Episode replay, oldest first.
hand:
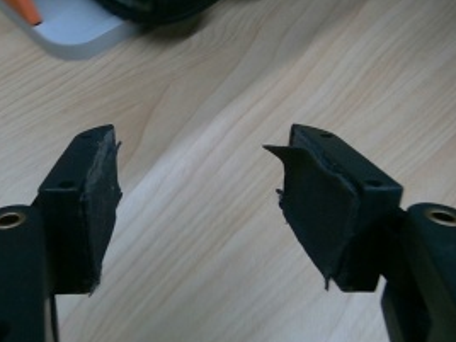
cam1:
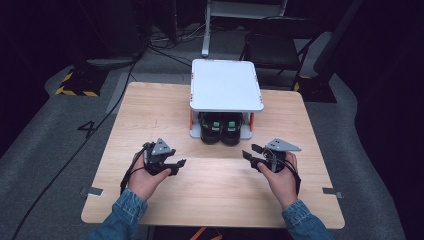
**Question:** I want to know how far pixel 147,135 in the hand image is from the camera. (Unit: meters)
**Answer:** 0.189

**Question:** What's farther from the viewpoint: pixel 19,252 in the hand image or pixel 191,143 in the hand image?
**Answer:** pixel 191,143 in the hand image

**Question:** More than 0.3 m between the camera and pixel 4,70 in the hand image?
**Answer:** no

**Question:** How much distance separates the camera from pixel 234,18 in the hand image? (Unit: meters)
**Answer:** 0.248

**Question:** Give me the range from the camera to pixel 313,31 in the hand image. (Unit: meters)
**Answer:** 0.253

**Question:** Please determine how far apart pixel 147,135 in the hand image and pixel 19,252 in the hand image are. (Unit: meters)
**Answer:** 0.133

